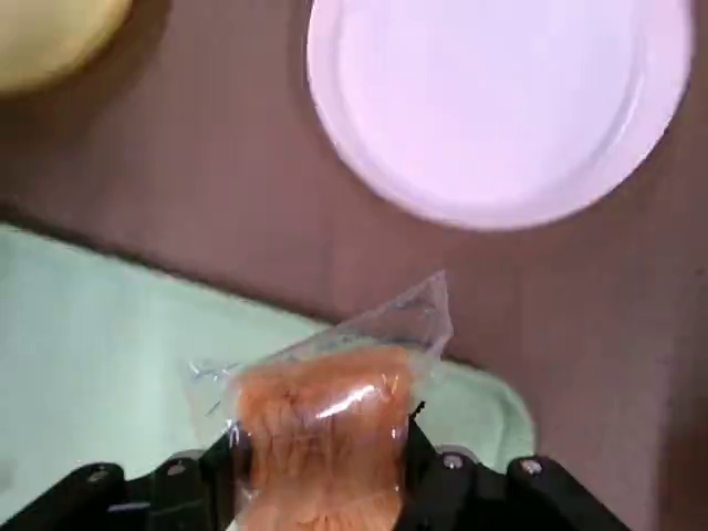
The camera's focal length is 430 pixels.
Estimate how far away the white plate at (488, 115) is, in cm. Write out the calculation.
Actual span ≈ 17.5 cm
Edge pixels: (319, 115), (672, 115)
Span in the image = 672 - 319 = 353 px
Depth = focal length * actual span / span in the image = 430 * 17.5 / 353 = 21.3 cm
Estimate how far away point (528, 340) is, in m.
0.224
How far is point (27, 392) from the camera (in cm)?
23.0
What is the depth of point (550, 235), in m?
0.226
